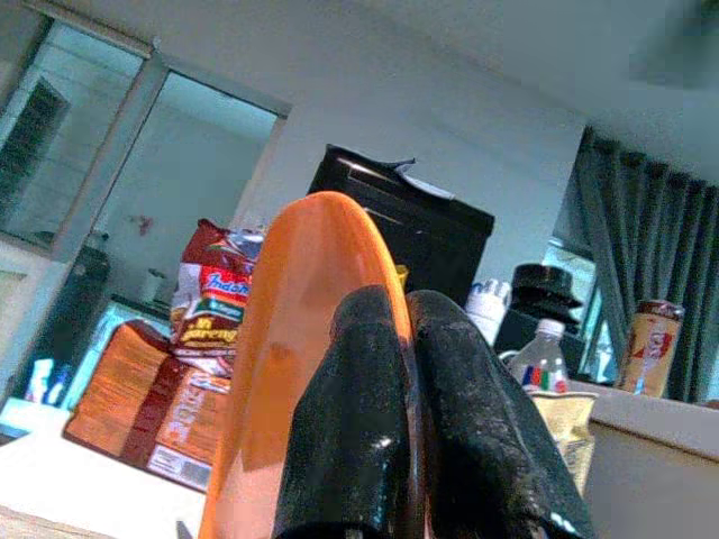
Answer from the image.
From where the camera is, is the surface at (348,328) the more distant one compared to the surface at (652,355)? Answer yes or no.
no
What's the range from the camera to the surface at (456,393)?
6.1 cm
Estimate the camera's range to the surface at (382,377).
6.3 cm
Can you see whether the surface at (189,282) or the surface at (440,358) is farther from the camera?
the surface at (189,282)
Can you estimate how far the surface at (652,445) is from the surface at (456,393)?
50.1 cm
What's the z-distance of the surface at (652,445) from the camera?
44.3 cm
Can you estimate how far the surface at (382,377) is from the surface at (652,355)?
60.1 cm
